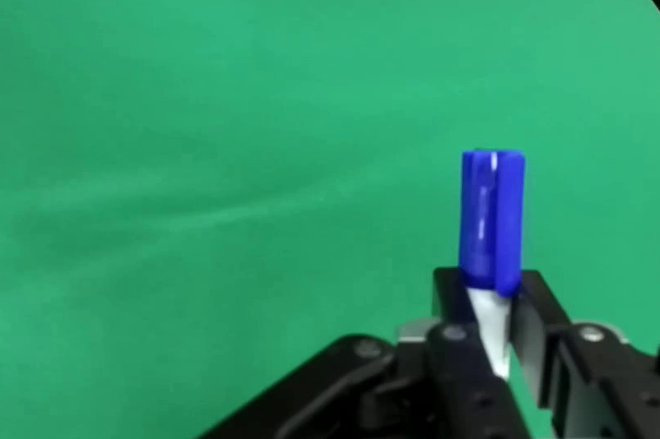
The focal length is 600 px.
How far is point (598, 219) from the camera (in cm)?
50.3
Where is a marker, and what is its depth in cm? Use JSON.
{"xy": [495, 168], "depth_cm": 15.8}
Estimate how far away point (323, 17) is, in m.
0.463
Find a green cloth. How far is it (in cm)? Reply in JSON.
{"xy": [169, 119], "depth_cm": 36.4}
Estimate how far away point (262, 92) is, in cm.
40.4
